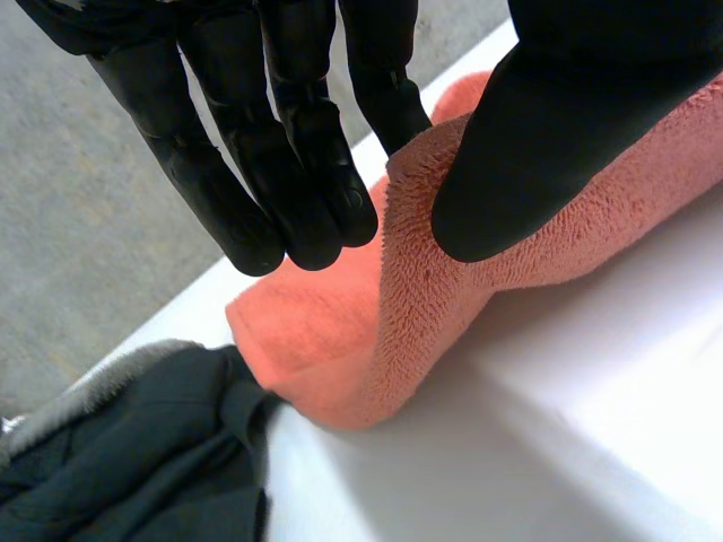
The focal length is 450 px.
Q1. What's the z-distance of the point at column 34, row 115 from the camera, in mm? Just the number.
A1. 489

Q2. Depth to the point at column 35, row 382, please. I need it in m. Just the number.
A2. 0.566

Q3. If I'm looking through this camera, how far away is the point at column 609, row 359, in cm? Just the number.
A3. 18.8

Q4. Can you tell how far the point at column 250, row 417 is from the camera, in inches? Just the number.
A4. 10.5

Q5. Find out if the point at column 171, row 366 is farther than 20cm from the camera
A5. Yes.

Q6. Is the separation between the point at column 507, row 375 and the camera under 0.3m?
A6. Yes.

